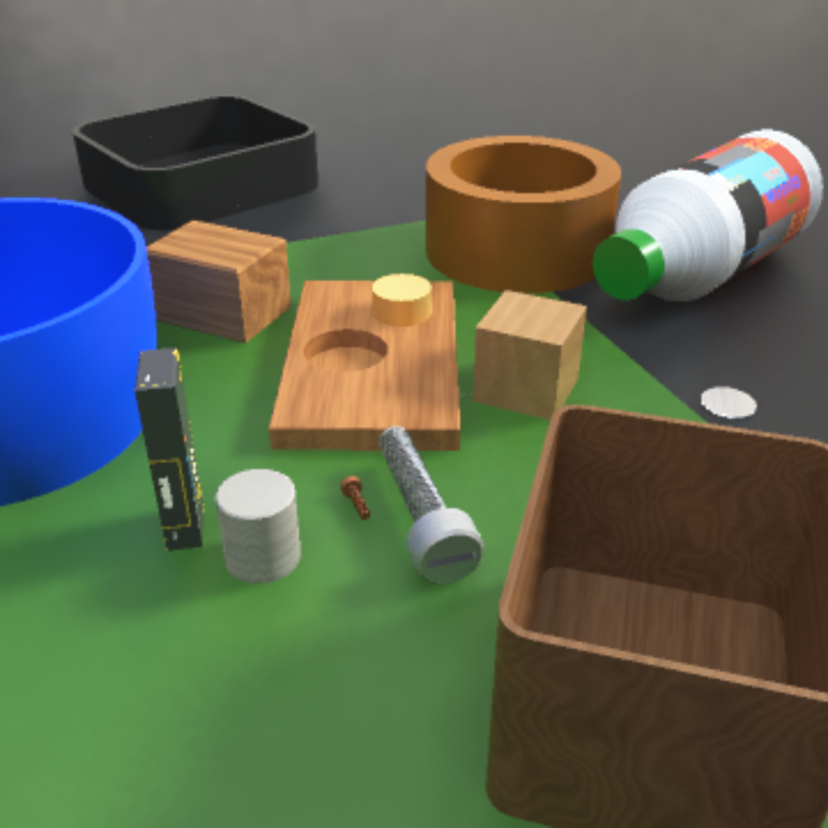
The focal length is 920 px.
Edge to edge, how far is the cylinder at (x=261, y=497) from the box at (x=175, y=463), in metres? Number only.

0.01

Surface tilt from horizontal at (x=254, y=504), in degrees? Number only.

1

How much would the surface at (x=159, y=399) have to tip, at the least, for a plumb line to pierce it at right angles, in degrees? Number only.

88

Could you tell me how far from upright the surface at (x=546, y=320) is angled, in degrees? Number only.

90

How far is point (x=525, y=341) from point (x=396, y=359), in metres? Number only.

0.06

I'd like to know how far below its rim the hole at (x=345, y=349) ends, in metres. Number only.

0.01

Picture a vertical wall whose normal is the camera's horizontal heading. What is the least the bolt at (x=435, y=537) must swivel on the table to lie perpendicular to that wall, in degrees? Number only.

17

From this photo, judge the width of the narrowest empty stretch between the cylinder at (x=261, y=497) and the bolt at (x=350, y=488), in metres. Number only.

0.02

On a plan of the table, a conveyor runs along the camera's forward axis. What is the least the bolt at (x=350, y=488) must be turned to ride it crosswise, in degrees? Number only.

70

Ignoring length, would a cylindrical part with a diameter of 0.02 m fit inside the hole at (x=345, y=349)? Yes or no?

yes

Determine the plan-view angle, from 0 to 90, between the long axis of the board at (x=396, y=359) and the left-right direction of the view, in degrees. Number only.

89

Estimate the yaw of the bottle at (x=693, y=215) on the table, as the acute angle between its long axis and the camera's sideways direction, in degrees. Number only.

46

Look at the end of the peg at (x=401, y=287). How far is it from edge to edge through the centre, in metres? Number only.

0.03

